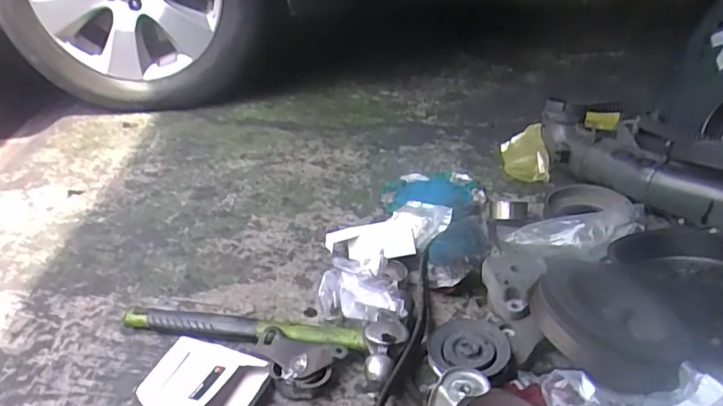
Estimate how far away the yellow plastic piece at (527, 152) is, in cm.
117.1
